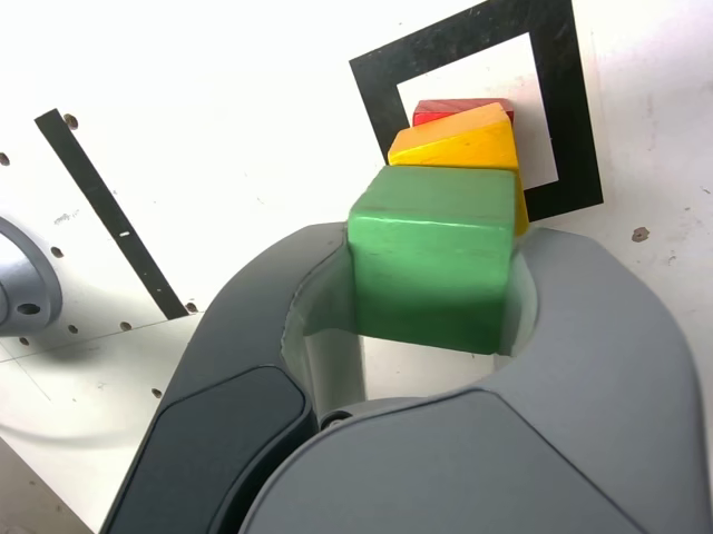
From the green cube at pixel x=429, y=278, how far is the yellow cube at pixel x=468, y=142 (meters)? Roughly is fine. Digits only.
0.06
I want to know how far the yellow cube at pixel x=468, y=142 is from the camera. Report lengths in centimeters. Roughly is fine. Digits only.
14
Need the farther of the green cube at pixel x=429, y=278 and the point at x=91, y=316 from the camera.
point at x=91, y=316
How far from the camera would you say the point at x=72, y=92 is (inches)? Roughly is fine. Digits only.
10
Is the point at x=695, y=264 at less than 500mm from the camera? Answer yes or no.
Yes
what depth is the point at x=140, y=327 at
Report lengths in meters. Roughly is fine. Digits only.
0.32
